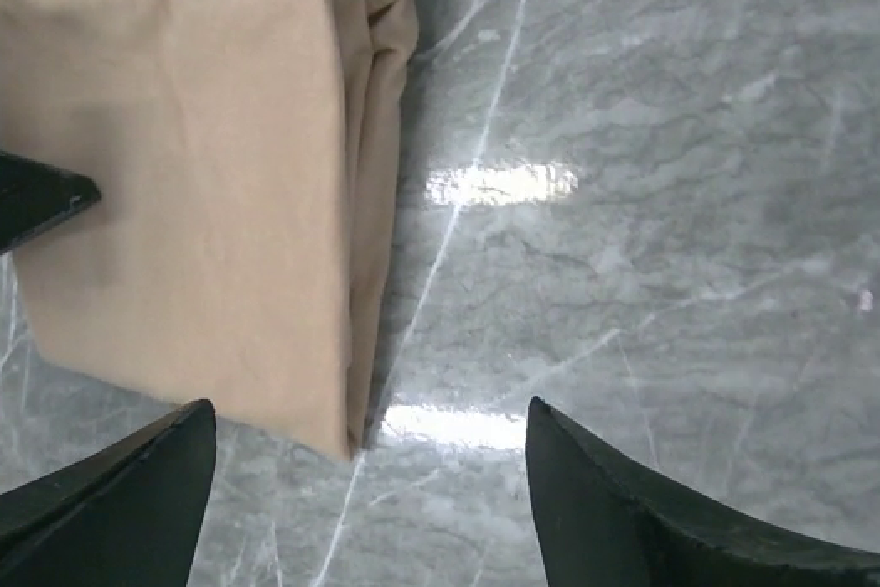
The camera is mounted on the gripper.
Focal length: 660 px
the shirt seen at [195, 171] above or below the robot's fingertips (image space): above
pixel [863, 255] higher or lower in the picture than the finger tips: higher
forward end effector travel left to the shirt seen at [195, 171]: 188 millimetres
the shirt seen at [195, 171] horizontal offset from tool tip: left by 92 millimetres
